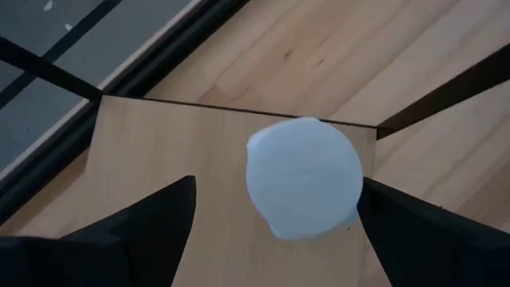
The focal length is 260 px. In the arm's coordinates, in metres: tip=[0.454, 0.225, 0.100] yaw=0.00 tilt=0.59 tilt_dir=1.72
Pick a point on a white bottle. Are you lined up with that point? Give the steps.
White bottle: pixel (304, 168)
Where the gripper would land: (280, 190)
Error right in the picture ≈ 0.008 m
Error up in the picture ≈ 0.005 m
Picture right, in the arm's axes = (cos(yaw), sin(yaw)) = (cos(0.00), sin(0.00)) = (1.000, 0.000)
Picture up, in the arm's axes = (-sin(yaw), cos(yaw)) = (0.000, 1.000)
Move = error right * picture right + error up * picture up = 0.008 * (1.000, 0.000) + 0.005 * (0.000, 1.000) = (0.008, 0.005) m
New position = tip + move = (0.454, 0.225) + (0.008, 0.005) = (0.462, 0.230) m
Length of the move = sqrt(0.008^2 + 0.005^2) = 0.009 m
Lined up (within 0.02 m)? 0.009 < 0.02, so yes
